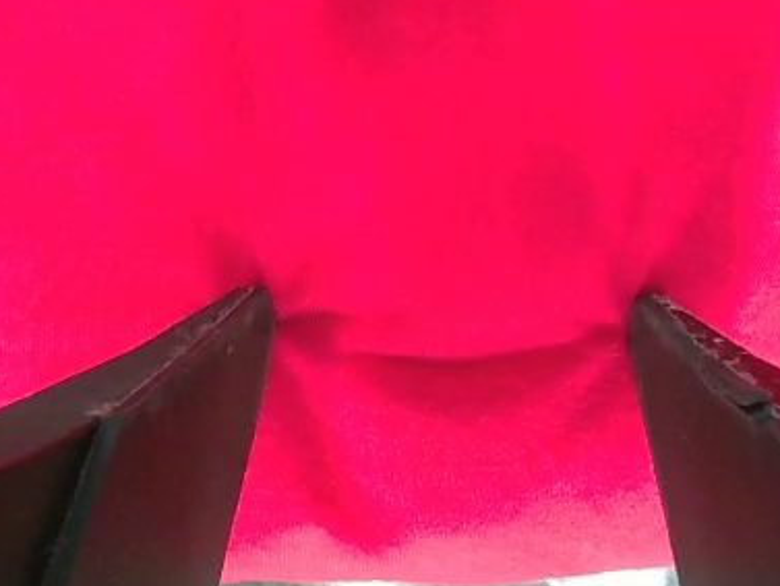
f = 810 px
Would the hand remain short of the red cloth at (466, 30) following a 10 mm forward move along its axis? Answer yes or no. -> yes
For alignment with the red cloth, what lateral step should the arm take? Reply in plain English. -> To be in line with the red cloth, the fingertips should slide 3 mm to the right.
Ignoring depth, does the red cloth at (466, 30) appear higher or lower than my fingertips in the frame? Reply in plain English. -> The red cloth at (466, 30) is higher in the frame.
